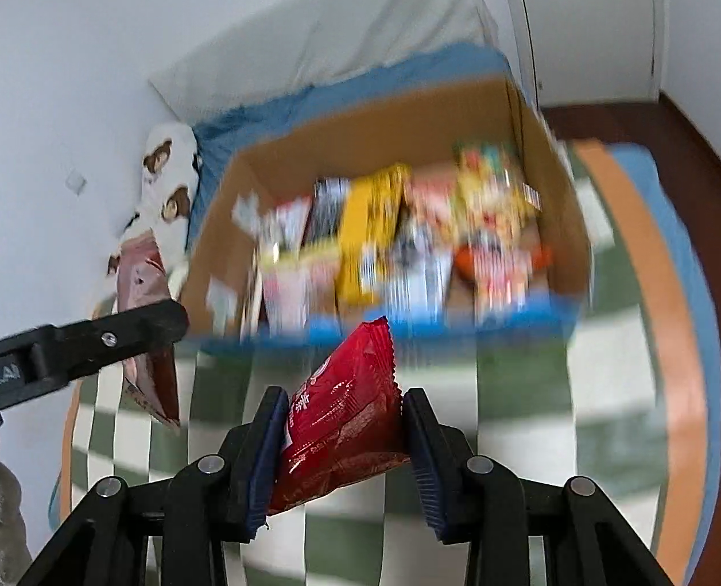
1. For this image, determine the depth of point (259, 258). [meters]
Approximately 0.42 m.
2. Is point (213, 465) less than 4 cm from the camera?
No.
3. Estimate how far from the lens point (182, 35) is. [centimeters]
Approximately 120 cm.
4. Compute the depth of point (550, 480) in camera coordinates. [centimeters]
Approximately 23 cm.
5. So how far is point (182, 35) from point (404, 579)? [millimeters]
Approximately 1978 mm.
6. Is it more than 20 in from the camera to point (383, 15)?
Yes.
